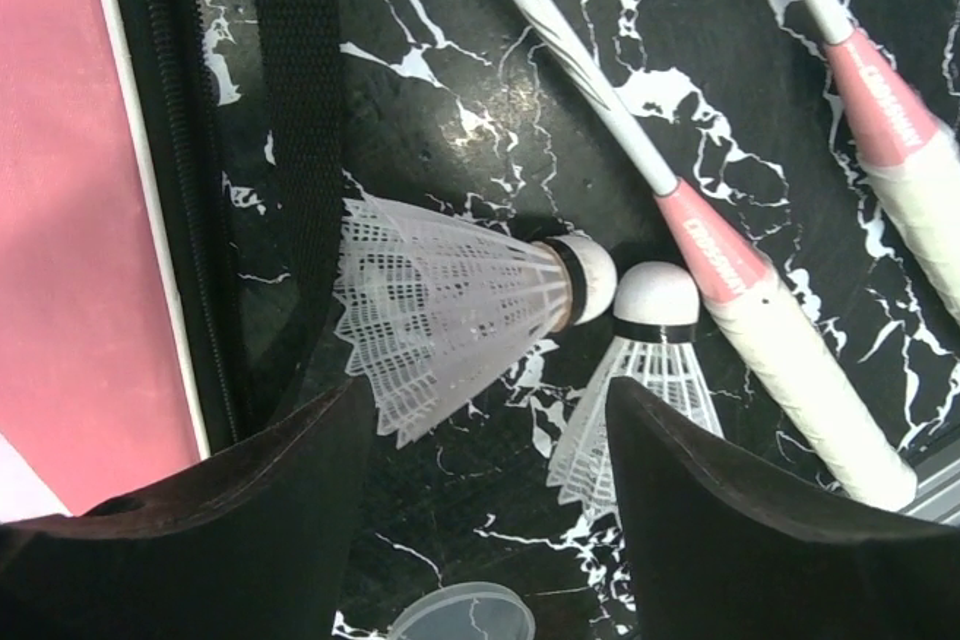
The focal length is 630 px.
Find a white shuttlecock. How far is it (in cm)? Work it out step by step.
Pixel: (456, 292)
Edge pixels: (447, 416), (483, 228)
Size in pixels = √((483 - 447)² + (416 - 228)²) = 191 px
Real size ≈ 5.1 cm
Distance = focal length · real size / size in pixels = 630 · 5.1 / 191 = 16.8 cm
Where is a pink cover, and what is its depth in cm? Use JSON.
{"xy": [18, 281], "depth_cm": 14.6}
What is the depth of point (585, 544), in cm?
27.1
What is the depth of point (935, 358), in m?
0.280
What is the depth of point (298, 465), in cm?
9.3
